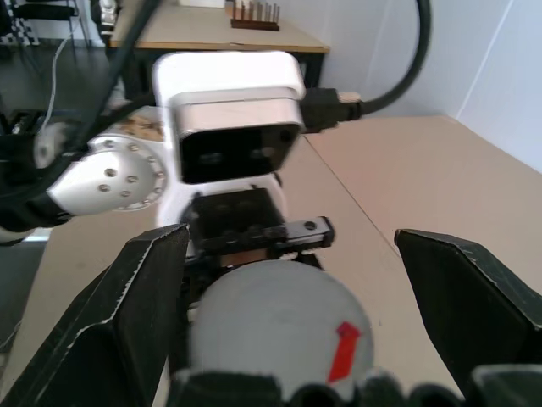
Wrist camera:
Q1. Along the viewing direction, how far away is the spot at (265, 210)?
1. 36 mm 2. 153 mm 3. 74 mm 4. 17 mm
A1. 2.

Q2. What's the camera's distance to the spot at (349, 179)?
1. 289 mm 2. 544 mm 3. 1024 mm 4. 1929 mm
A2. 2.

Q3. Which sits closer to the camera, the spot at (221, 261) or the spot at (146, 393), in this frame?
1. the spot at (221, 261) 2. the spot at (146, 393)
A3. 2.

Q4. Which of these two is further from the camera: the spot at (494, 287), the spot at (215, 236)?
1. the spot at (215, 236) 2. the spot at (494, 287)
A4. 1.

Q5. Is the spot at (251, 322) less than 60 mm from the camera?
1. Yes 2. No
A5. 2.

Q6. Give an estimate of the distance between the spot at (349, 179) and the spot at (251, 322).
1. 2039 mm 2. 986 mm 3. 4217 mm 4. 477 mm
A6. 4.

